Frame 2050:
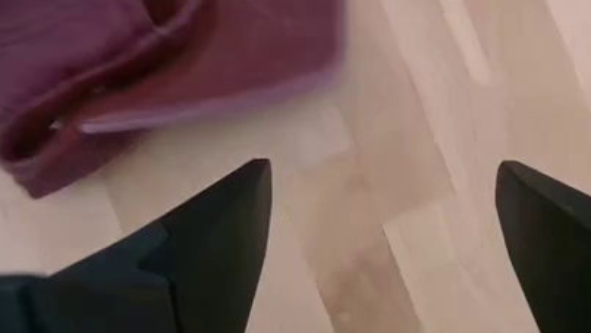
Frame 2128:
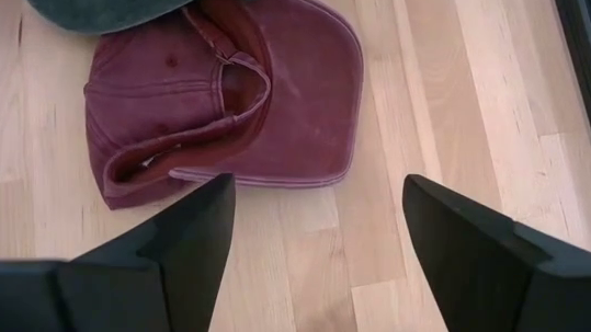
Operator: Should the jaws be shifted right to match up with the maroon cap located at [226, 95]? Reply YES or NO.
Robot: NO
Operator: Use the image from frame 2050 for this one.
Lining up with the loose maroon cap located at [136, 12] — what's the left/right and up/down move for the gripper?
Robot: To point right at the loose maroon cap located at [136, 12], I need to shift 12.0 cm to the left and 1.7 cm up.
